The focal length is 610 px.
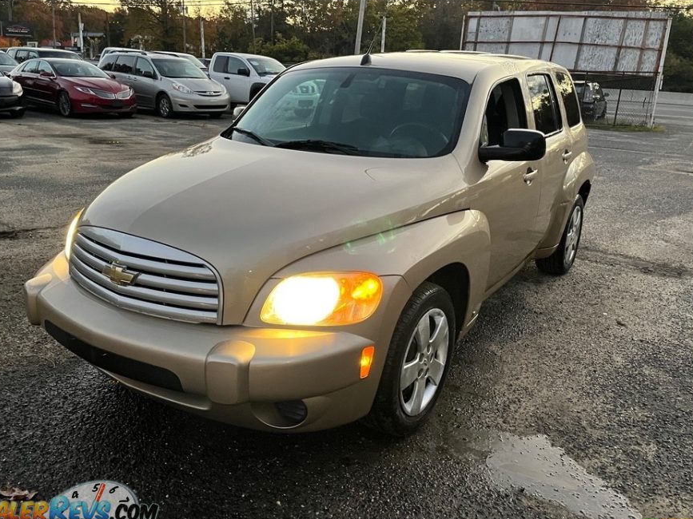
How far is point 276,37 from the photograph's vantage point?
2341 inches

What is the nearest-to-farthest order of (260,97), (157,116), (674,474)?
(674,474) → (260,97) → (157,116)

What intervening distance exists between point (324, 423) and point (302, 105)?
2.12 metres

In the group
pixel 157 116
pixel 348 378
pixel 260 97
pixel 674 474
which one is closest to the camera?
pixel 348 378

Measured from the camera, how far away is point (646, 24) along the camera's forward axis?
2080cm

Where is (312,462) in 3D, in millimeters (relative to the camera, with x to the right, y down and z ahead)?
(-149, 898, 2691)

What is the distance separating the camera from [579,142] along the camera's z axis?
509cm

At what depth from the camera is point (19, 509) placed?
2318 millimetres

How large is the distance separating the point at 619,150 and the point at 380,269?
14.2 meters

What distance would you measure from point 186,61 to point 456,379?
649 inches

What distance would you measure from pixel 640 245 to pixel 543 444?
4.27m

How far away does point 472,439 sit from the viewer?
292 cm

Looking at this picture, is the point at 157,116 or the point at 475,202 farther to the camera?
the point at 157,116

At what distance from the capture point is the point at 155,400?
8.13 ft

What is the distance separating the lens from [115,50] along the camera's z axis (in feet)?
71.3

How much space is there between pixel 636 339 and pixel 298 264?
2830mm

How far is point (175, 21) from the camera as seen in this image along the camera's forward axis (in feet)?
175

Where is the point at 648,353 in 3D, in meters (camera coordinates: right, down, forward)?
(1.92, 0.60, 3.94)

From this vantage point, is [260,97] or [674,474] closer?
[674,474]

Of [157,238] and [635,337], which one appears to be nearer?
[157,238]

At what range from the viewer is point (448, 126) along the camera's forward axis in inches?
132

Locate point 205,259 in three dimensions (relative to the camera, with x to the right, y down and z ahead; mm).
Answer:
(-533, -1, 2312)

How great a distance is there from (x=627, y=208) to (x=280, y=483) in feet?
23.5
